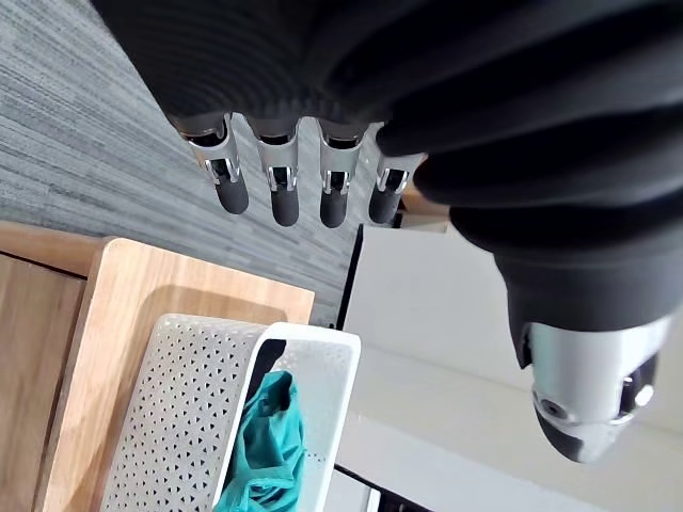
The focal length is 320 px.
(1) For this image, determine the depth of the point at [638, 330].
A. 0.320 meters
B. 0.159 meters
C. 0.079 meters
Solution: C. 0.079 meters
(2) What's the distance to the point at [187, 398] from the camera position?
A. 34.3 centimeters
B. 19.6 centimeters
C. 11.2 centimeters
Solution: A. 34.3 centimeters
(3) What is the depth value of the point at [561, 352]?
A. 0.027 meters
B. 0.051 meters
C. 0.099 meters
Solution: C. 0.099 meters
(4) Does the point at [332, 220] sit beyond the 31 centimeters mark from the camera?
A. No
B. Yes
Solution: A. No
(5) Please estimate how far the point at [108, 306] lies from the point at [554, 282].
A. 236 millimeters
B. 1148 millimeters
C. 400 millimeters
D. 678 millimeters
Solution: C. 400 millimeters
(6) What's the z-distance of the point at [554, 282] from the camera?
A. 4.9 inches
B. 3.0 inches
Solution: B. 3.0 inches
